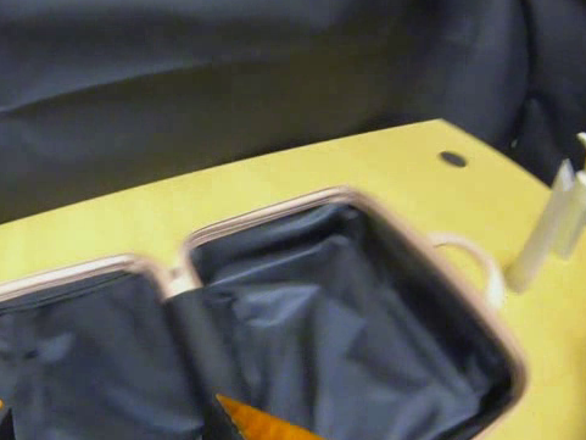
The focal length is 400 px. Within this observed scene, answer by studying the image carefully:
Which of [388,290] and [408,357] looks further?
[388,290]

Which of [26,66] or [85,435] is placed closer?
[85,435]

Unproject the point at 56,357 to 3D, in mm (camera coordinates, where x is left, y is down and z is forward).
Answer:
(168, 120, 231)

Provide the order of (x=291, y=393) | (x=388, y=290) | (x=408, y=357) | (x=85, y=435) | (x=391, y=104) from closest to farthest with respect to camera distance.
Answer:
(x=85, y=435) < (x=291, y=393) < (x=408, y=357) < (x=388, y=290) < (x=391, y=104)

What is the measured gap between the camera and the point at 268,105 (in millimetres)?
533

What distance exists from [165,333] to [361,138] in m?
0.52

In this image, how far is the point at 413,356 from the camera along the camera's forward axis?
30.5 cm

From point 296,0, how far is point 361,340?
1.534ft

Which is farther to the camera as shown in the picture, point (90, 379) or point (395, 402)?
point (395, 402)

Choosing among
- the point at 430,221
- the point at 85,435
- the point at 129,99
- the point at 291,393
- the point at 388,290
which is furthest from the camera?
the point at 430,221

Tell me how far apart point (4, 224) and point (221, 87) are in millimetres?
370

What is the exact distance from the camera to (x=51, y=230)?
16.28 inches

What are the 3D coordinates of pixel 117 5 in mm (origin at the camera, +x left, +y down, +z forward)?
(167, -290, 354)

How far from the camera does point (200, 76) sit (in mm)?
456

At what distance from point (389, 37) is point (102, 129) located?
48.8 cm

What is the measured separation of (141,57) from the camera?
0.40m

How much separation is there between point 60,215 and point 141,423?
0.36m

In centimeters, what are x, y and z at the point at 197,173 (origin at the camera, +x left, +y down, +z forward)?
(13.3, -7.5, 53.7)

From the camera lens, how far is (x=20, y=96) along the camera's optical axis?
1.140 ft

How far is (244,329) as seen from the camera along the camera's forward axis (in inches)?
11.86

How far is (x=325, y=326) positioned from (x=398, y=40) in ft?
1.76

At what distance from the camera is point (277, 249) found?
38.2 centimetres

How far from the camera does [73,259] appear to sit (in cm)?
37.4
